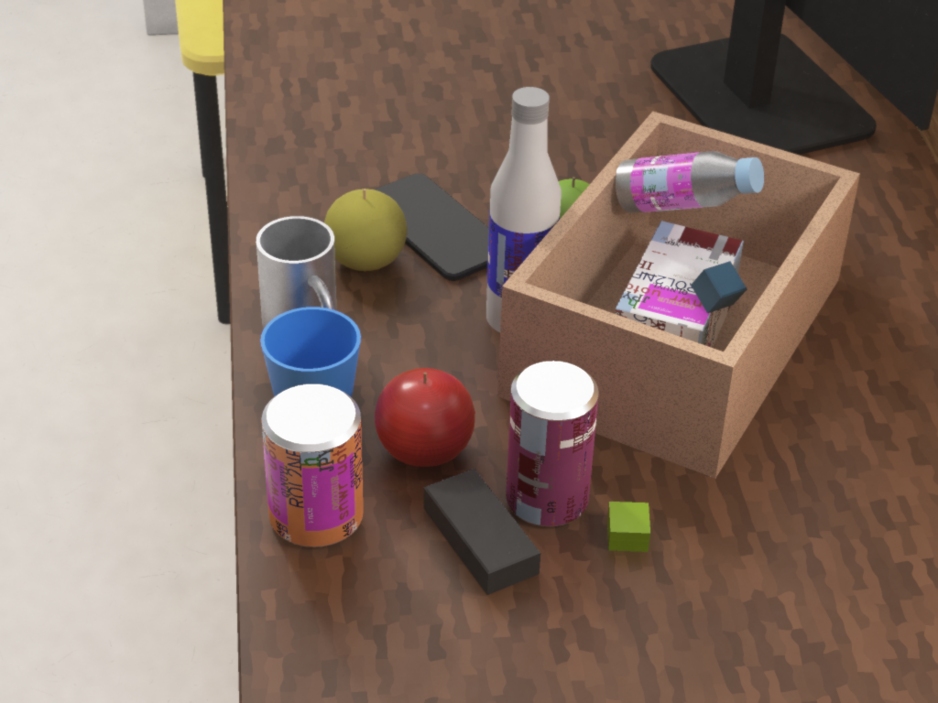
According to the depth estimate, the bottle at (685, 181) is 1.49 meters from the camera.
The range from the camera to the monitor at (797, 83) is 1.86 meters.
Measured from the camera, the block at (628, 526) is 1.34 meters away.
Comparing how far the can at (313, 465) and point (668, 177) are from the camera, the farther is point (668, 177).
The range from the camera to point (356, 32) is 1.94 meters.
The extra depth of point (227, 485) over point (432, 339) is 0.80 meters.
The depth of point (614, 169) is 1.53 meters.
